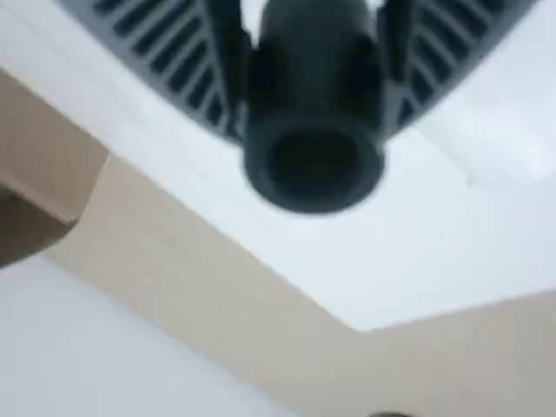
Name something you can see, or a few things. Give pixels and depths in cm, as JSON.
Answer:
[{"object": "held sleeve", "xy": [313, 114], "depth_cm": 11.0}]

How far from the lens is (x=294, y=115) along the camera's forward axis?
0.110 m

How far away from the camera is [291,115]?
11.0 cm

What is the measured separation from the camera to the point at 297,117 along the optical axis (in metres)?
0.110
